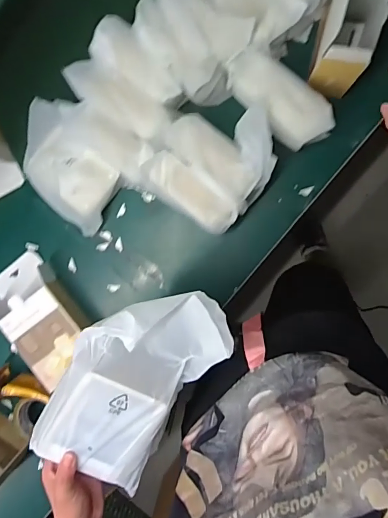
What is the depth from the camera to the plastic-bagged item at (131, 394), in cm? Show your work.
Edge pixels: (203, 292), (79, 470)
True size across the view ≈ 24.7 cm
Size in the image = √((203 − 79)² + (470 − 292)²) = 217 px
Focal length ≈ 410 px
Depth = focal length × true size / size in the image = 410 × 24.7 / 217 = 46.7 cm
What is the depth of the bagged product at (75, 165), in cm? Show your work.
Edge pixels: (31, 103), (100, 225)
True size across the view ≈ 24.8 cm
Size in the image = √((100 − 31)² + (225 − 103)²) = 140 px
Depth = focal length × true size / size in the image = 410 × 24.8 / 140 = 72.6 cm
